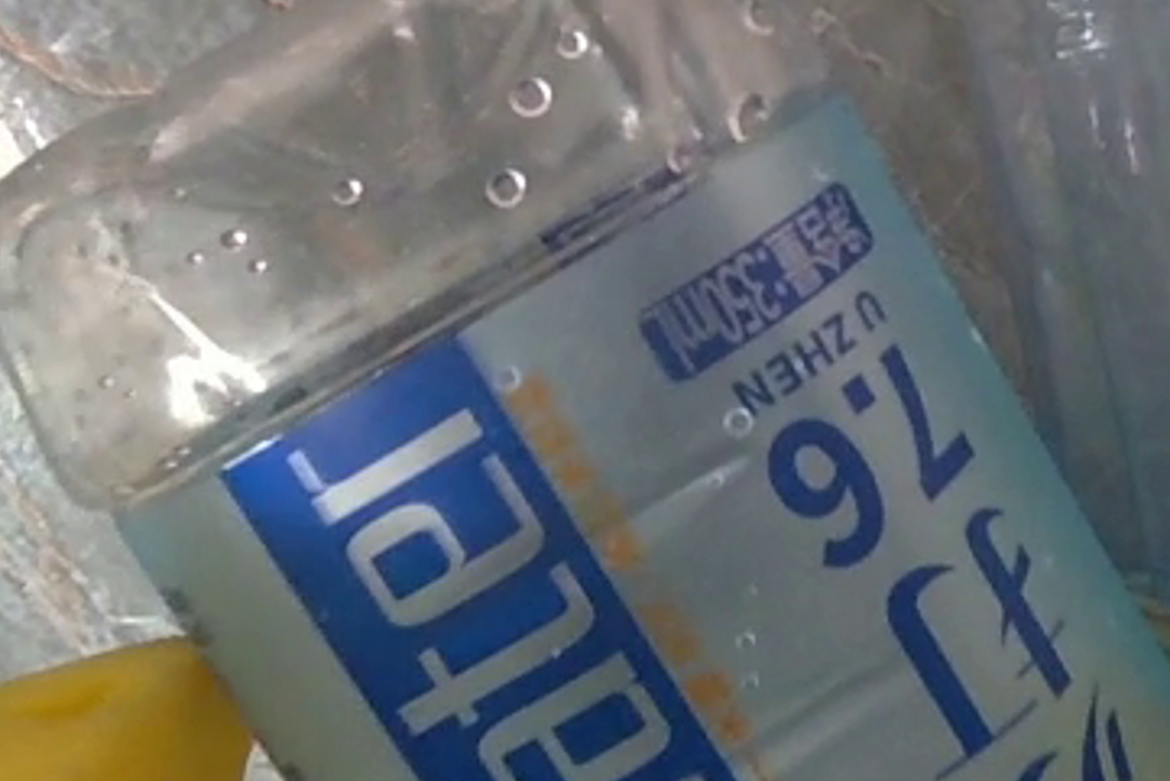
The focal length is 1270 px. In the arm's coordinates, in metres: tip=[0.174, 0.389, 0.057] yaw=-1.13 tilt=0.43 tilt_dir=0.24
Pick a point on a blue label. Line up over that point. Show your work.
Blue label: at (403, 510)
Where the gripper would land: (750, 699)
Gap right in the image ≈ -0.022 m
Gap up in the image ≈ 0.018 m
Image right, in the arm's axes = (cos(yaw), sin(yaw)) = (cos(-1.13), sin(-1.13)) = (0.427, -0.904)
Image up, in the arm's axes = (-sin(yaw), cos(yaw)) = (0.904, 0.427)
Move = gap right × image right + gap up × image up = -0.022 × (0.427, -0.904) + 0.018 × (0.904, 0.427) = (0.007, 0.028) m
Target = tip + move = (0.174, 0.389) + (0.007, 0.028) = (0.181, 0.417) m
Distance to move = √(0.007² + 0.028²) = 0.029 m
Lined up already (within 0.02 m)? 0.029 ≥ 0.02, so no
